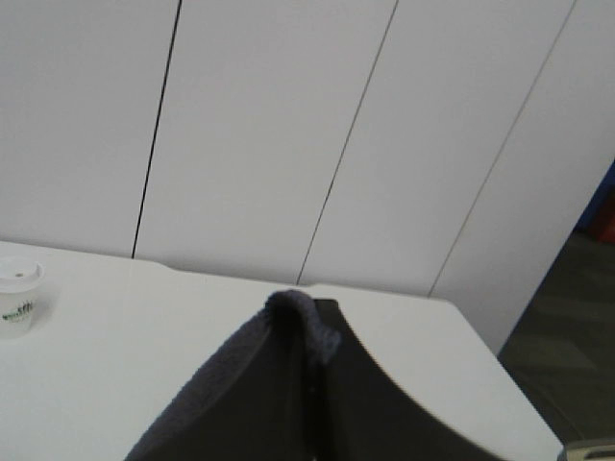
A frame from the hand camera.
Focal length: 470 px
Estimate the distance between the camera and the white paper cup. approximately 0.746 m
